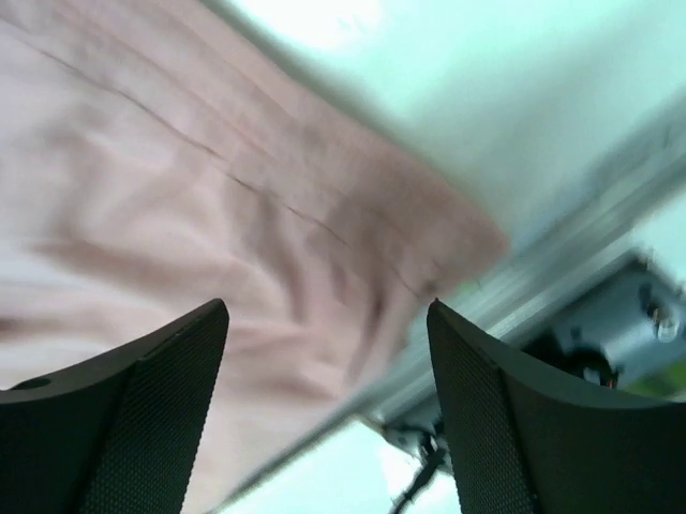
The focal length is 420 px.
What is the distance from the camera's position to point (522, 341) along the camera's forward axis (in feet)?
0.822

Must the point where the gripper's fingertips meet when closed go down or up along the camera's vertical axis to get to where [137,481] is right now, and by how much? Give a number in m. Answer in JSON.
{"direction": "down", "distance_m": 0.029}

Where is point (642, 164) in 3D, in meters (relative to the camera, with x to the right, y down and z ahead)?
(0.145, -0.048, 0.200)

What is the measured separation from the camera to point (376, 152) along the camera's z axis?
7.94 inches

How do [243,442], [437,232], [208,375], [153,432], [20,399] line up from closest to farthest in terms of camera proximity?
[20,399] < [153,432] < [208,375] < [437,232] < [243,442]

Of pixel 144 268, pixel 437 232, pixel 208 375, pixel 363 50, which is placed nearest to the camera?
pixel 208 375

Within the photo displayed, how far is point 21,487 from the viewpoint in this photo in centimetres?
5.9

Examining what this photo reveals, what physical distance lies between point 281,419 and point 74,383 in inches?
9.50

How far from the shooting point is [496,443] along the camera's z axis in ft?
0.275

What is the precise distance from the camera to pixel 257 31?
181 millimetres

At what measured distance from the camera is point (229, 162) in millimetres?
208

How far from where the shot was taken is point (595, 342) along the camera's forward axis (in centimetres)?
24.0

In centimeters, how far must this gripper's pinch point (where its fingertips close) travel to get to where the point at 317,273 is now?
8.3

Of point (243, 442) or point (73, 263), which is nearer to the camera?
point (73, 263)

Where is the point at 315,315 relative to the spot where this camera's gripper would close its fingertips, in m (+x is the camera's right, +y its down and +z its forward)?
(-0.010, 0.014, 0.095)

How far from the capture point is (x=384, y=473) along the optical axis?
0.327 metres

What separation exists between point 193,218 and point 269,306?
2.53 inches

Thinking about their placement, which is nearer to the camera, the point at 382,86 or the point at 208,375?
the point at 208,375

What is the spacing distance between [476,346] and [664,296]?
182 millimetres

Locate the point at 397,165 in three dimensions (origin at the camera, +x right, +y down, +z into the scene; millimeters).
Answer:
(26, -47, 203)

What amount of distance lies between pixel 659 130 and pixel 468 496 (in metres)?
0.180

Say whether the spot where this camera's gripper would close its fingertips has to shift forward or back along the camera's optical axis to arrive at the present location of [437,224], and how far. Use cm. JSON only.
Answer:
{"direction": "forward", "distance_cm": 6.4}

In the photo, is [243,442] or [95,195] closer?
[95,195]

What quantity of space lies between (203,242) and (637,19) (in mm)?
221

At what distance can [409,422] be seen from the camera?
11.64 inches

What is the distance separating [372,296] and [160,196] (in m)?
0.126

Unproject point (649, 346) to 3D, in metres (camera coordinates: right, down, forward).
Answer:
(0.175, 0.047, 0.237)
